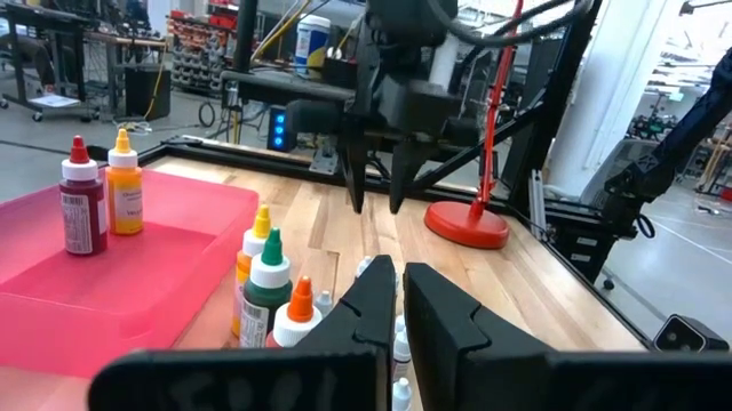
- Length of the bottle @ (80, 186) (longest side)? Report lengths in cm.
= 12.7
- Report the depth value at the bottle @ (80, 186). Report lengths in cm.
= 36.7
